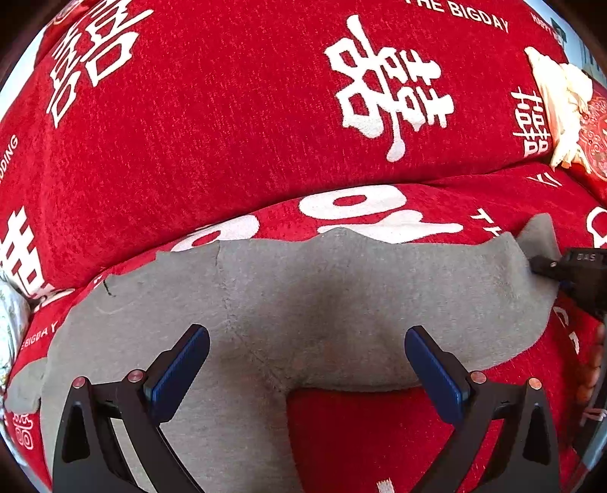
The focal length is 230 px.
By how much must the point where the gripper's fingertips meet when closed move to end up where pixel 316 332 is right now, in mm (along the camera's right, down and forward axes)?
(8, 17, 29)

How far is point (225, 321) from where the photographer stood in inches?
7.17

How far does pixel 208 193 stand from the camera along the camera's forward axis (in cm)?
26.9

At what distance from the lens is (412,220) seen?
9.79 inches

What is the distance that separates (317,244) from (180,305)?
14.8 cm

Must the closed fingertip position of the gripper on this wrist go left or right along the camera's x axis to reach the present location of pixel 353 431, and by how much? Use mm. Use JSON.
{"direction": "right", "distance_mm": 29}

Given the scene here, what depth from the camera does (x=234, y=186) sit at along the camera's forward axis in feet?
0.884

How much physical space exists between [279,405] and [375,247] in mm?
153

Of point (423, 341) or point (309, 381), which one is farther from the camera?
point (309, 381)

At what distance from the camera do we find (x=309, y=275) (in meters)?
0.194

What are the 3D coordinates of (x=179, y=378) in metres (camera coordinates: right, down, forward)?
(-0.050, 0.047, 0.074)

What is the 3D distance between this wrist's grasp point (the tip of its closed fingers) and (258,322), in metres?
0.060

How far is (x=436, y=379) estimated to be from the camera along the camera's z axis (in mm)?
72

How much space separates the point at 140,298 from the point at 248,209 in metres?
0.185

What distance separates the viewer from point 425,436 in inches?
3.86

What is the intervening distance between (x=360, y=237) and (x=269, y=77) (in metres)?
0.201

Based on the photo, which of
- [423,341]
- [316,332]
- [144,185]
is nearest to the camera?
[423,341]

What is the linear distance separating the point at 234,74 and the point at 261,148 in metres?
0.097

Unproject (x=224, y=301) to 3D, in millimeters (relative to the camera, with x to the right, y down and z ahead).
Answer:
(-73, 38, 198)

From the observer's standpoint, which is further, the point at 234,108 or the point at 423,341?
the point at 234,108

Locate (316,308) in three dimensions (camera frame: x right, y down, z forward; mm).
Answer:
(8, 37, 172)

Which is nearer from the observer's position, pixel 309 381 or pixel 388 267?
pixel 309 381

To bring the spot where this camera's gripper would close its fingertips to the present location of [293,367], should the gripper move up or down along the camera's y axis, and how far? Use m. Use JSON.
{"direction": "down", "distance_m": 0.038}

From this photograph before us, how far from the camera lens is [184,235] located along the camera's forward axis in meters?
0.320

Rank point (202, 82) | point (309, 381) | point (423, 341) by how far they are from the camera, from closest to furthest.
point (423, 341) → point (309, 381) → point (202, 82)

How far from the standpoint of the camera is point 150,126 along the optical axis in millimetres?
199

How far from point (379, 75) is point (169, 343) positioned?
37.1 centimetres
